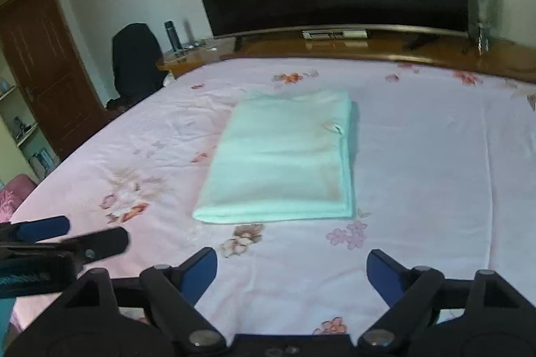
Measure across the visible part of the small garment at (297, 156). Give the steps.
True size ~ 18.7 cm
Edge pixels: (213, 158), (348, 155)
Apparent size = sqrt((348 - 213)**2 + (158 - 155)**2) = 135 px
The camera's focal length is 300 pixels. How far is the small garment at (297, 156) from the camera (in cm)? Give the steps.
Distance = focal length * true size / apparent size = 300 * 18.7 / 135 = 41.6 cm
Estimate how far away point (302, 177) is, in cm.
36.1
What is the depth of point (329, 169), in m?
0.36
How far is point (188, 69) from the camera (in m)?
1.35
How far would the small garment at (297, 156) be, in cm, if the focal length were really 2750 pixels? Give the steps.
Distance = focal length * true size / apparent size = 2750 * 18.7 / 135 = 380.9 cm
